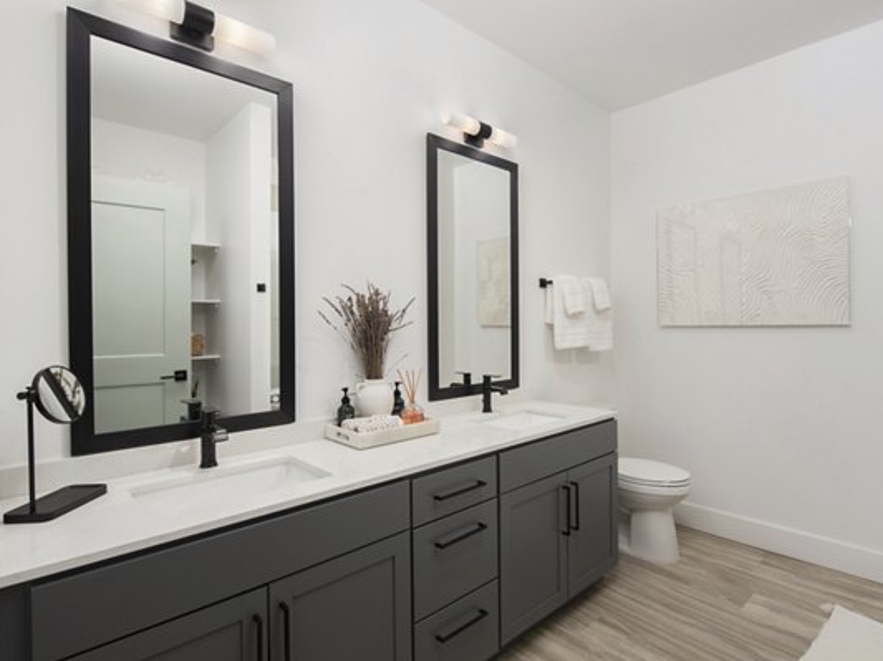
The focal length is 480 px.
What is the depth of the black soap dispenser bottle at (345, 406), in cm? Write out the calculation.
Edges: (345, 386), (340, 426)
True size ≈ 14.8 cm
Size in the image = √((345 − 340)² + (426 − 386)²) = 40 px
Distance = focal length × true size ÷ size in the image = 480 × 14.8 ÷ 40 = 177.6 cm
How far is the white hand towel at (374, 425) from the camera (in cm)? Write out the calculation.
Edges: (339, 427), (401, 421)
True size ≈ 22.0 cm
Size in the image = √((401 − 339)² + (427 − 421)²) = 62 px
Distance = focal length × true size ÷ size in the image = 480 × 22.0 ÷ 62 = 170.3 cm
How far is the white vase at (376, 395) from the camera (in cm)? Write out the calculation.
Edges: (354, 397), (393, 397)
True size ≈ 14.9 cm
Size in the image = 393 − 354 = 39 px
Distance = focal length × true size ÷ size in the image = 480 × 14.9 ÷ 39 = 183.4 cm
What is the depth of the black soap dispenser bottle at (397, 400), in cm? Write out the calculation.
Edges: (399, 381), (397, 415)
True size ≈ 13.8 cm
Size in the image = √((399 − 397)² + (415 − 381)²) = 34 px
Distance = focal length × true size ÷ size in the image = 480 × 13.8 ÷ 34 = 194.8 cm
